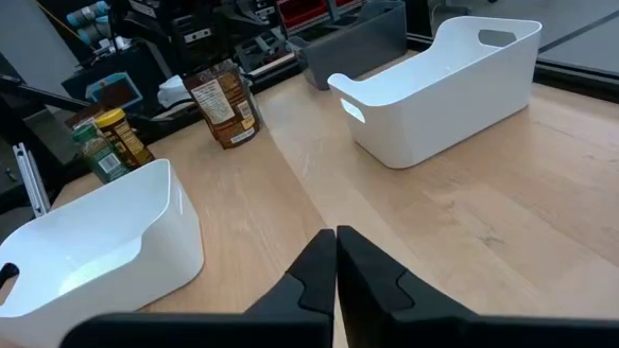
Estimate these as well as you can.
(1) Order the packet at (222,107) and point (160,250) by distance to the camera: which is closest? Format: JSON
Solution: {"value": "point (160,250)"}
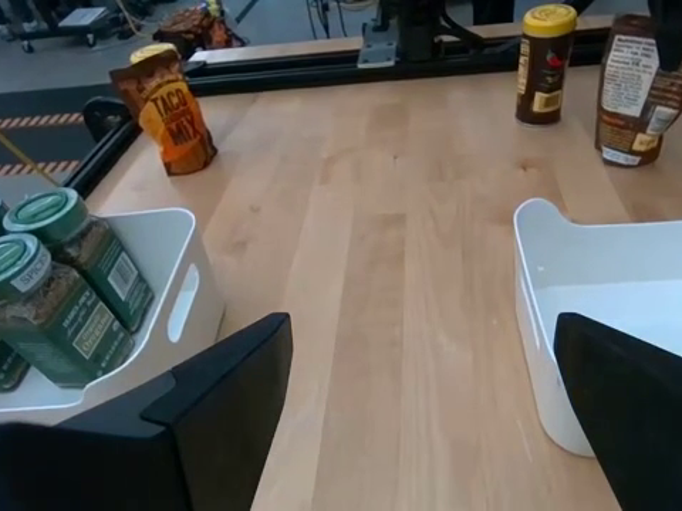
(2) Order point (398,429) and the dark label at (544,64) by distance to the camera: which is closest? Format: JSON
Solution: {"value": "point (398,429)"}
